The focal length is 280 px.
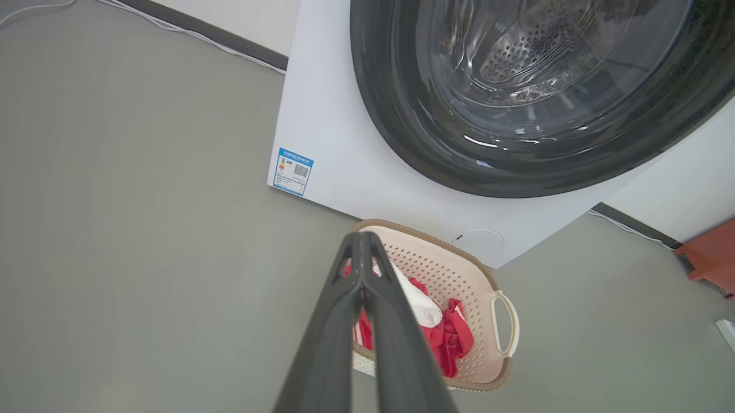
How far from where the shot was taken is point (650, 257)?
997 mm

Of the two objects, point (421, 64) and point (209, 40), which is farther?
point (209, 40)

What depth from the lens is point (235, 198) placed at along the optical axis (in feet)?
1.992

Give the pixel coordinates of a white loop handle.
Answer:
(506, 323)

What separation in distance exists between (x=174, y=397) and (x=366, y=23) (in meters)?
0.559

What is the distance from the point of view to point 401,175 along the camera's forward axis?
55.1 cm

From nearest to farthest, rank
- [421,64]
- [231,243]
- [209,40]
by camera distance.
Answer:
1. [421,64]
2. [231,243]
3. [209,40]

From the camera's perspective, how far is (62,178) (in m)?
0.510

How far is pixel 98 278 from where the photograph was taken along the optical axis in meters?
0.427

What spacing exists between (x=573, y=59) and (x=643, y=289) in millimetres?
924

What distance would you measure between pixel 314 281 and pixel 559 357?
58.5 cm

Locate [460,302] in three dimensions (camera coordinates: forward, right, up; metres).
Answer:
(0.545, 0.186, -0.201)

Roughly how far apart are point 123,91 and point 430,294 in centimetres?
90.1

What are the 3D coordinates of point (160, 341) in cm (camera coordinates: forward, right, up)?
(40.3, -30.1, -21.0)

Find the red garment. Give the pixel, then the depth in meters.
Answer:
(454,339), 0.467 meters

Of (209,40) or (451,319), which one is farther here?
(209,40)

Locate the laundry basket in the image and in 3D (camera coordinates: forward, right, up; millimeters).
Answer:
[459, 269], at (540, 183, -137)

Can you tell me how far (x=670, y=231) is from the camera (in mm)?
1022

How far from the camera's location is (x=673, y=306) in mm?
873

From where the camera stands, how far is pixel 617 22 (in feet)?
1.138
